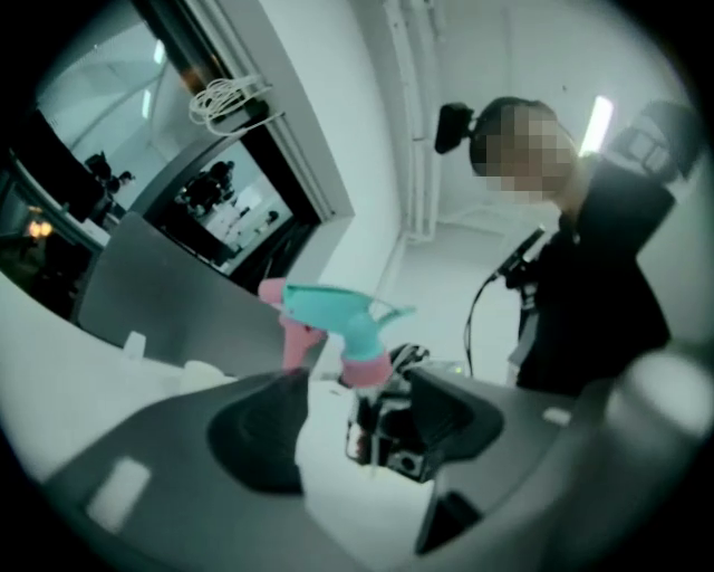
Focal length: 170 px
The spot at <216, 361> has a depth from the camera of 1 foot.
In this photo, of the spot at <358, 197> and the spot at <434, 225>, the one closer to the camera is the spot at <358, 197>.
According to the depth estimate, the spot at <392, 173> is 5 feet from the camera.
